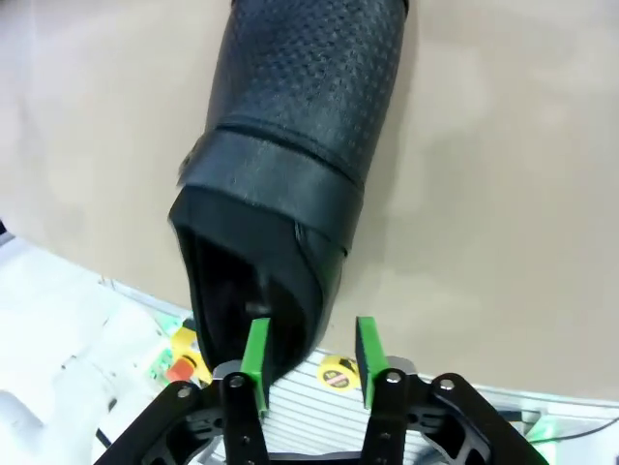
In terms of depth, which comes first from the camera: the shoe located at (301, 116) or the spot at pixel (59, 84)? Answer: the shoe located at (301, 116)
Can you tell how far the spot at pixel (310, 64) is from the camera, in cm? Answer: about 11.5 cm
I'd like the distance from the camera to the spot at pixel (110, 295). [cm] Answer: about 62.2 cm
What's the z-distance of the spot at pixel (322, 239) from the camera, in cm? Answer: about 12.2 cm
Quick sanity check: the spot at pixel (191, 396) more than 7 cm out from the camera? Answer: yes
